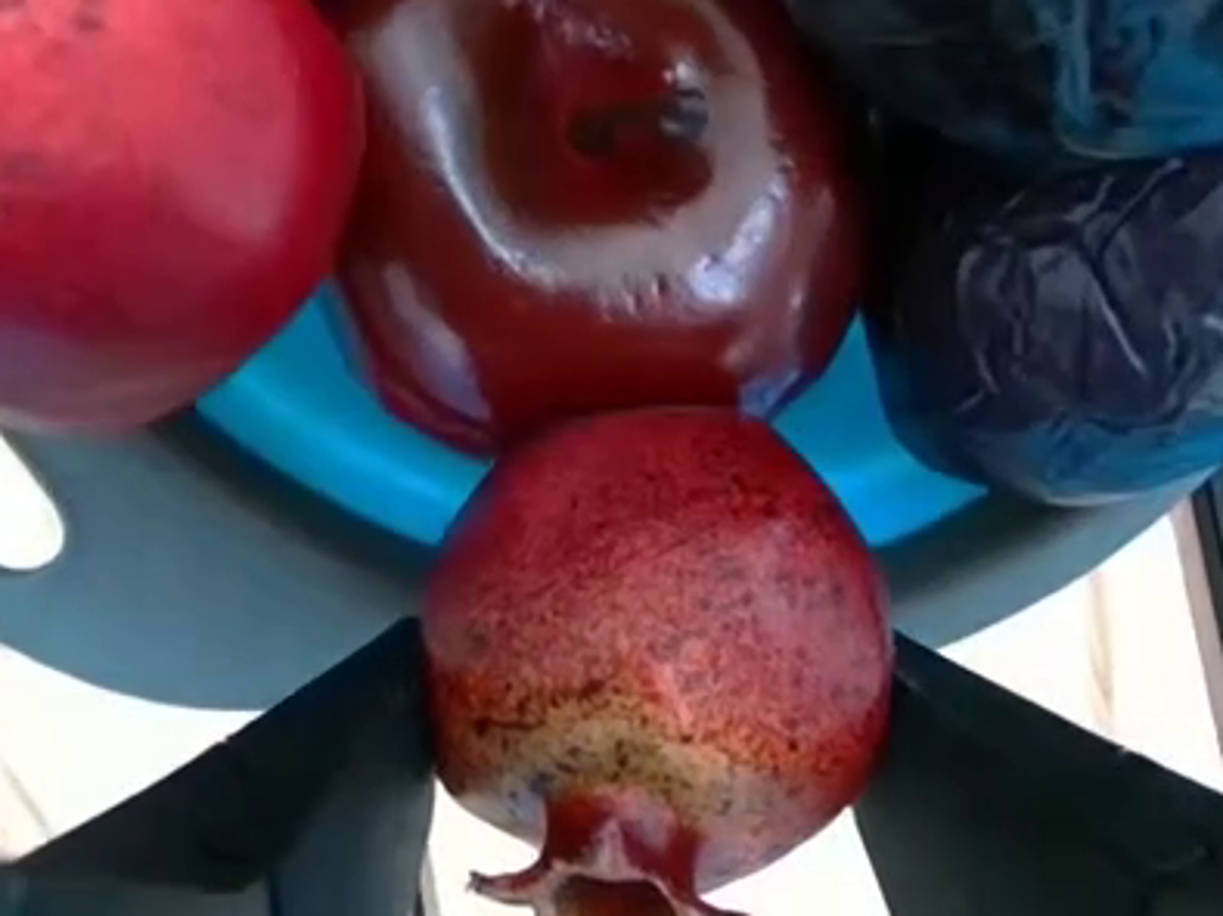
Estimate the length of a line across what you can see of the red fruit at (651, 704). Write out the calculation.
Physical span ≈ 3.9 cm
Edges: (437, 723), (888, 684)
Apparent span = √((888 - 437)² + (723 - 684)²) = 453 px
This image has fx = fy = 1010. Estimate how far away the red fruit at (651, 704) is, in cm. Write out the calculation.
Depth = focal length × physical span / apparent span = 1010 × 3.9 / 453 = 8.7 cm
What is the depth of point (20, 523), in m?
0.105
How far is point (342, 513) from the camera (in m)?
0.117
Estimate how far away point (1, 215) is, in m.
0.062
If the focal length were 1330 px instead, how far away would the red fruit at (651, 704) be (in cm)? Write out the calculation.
Depth = focal length × physical span / apparent span = 1330 × 3.9 / 453 = 11.5 cm
